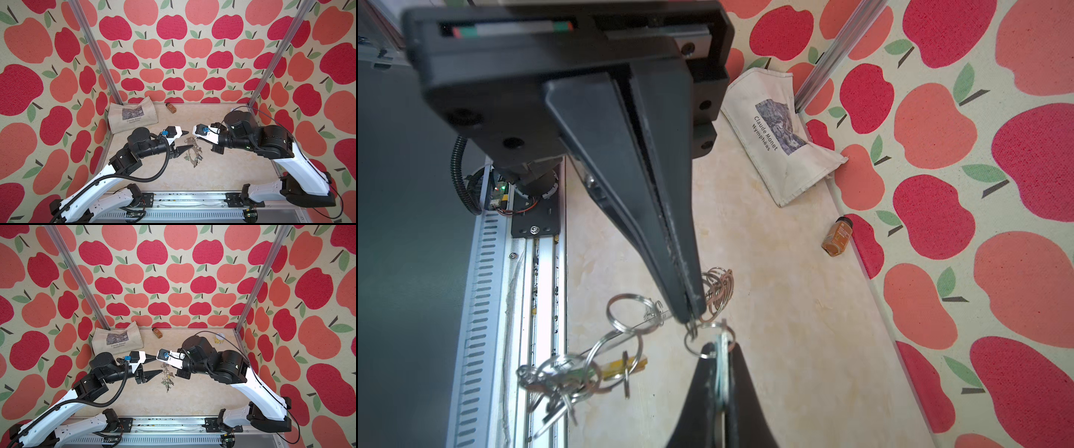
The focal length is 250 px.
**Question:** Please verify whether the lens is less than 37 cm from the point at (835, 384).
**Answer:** No

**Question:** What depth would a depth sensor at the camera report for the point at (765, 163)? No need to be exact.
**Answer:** The point at (765, 163) has a depth from the camera of 69 cm.

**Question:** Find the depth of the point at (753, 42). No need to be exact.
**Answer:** From the viewpoint of this photo, the point at (753, 42) is 68 cm away.

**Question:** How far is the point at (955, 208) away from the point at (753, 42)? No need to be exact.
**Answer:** The point at (753, 42) lies at a distance from the point at (955, 208) of about 61 cm.

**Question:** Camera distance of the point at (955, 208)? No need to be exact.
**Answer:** The depth of the point at (955, 208) is 54 cm.

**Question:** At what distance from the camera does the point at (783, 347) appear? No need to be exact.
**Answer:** The distance from the camera to the point at (783, 347) is 53 cm.

